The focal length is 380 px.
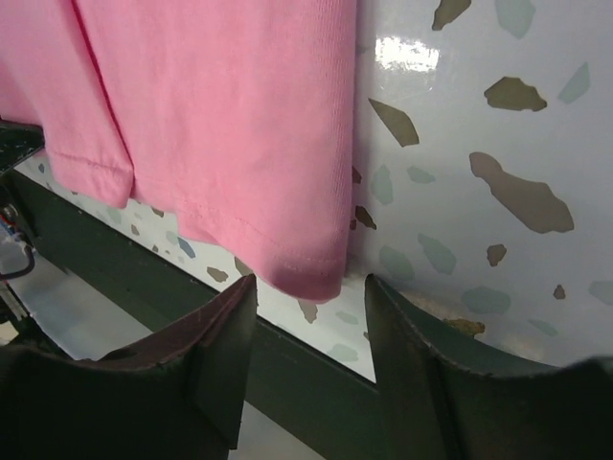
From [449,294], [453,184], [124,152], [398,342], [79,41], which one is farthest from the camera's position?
[124,152]

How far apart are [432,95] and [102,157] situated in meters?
0.19

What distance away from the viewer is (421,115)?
0.336 feet

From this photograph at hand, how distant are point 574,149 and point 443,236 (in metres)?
0.04

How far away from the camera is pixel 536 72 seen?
0.271 ft

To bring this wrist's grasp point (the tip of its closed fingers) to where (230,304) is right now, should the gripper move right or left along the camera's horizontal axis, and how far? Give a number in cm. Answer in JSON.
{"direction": "left", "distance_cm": 2.2}

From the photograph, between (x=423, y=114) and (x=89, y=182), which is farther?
(x=89, y=182)

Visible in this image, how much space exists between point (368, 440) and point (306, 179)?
0.17m

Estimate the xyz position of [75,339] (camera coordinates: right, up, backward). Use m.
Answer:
(-0.387, -0.168, -0.604)

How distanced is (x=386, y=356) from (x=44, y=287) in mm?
607

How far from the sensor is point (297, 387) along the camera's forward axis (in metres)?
0.23

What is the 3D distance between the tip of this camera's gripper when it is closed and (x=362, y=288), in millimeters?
23

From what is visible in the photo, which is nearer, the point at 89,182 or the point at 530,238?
the point at 530,238

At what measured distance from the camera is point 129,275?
0.31 m

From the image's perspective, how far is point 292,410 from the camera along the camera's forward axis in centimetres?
25.7

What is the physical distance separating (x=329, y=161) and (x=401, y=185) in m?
0.02

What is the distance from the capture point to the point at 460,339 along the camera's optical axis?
0.08 meters

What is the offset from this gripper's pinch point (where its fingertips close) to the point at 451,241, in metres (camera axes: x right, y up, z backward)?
(0.045, 0.016, 0.031)

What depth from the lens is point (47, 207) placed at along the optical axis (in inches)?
13.38

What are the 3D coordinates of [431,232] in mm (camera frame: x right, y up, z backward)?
(38, 1, -121)

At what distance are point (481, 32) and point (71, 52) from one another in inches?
7.19

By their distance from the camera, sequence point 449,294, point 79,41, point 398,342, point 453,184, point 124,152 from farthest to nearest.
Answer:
point 124,152, point 79,41, point 449,294, point 453,184, point 398,342

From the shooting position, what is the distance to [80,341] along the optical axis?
584 millimetres

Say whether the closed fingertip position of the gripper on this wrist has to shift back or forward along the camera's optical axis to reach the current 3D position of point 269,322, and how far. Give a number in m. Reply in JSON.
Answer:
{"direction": "forward", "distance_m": 0.070}

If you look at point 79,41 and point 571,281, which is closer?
point 571,281

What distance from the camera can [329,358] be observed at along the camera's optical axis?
0.20m

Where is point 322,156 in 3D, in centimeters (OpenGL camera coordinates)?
(0.3, 2.6, -12.2)
